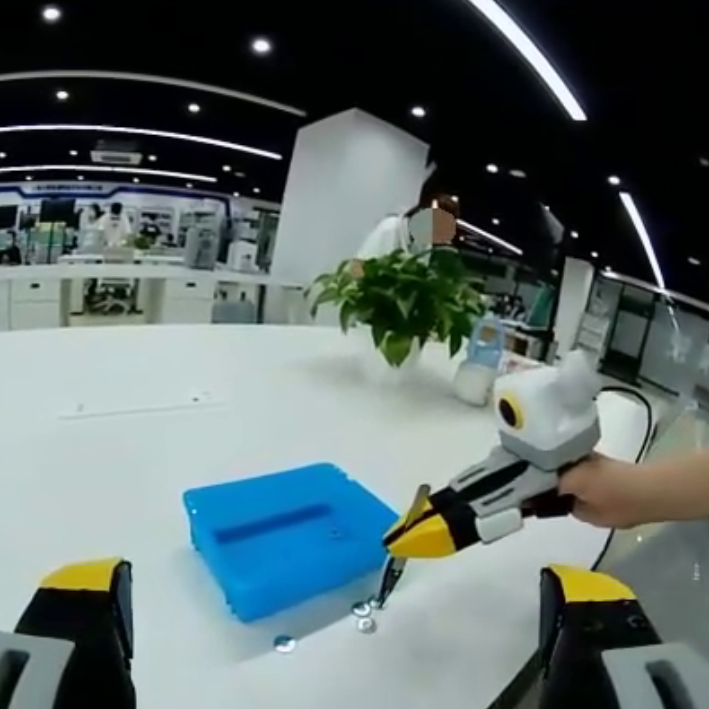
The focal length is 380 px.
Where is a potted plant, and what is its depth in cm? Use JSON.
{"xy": [413, 300], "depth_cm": 72.5}
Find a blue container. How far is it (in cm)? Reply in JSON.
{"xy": [280, 539], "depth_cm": 33.9}
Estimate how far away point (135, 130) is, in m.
3.433
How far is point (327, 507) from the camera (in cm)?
39.5
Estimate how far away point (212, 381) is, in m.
0.698
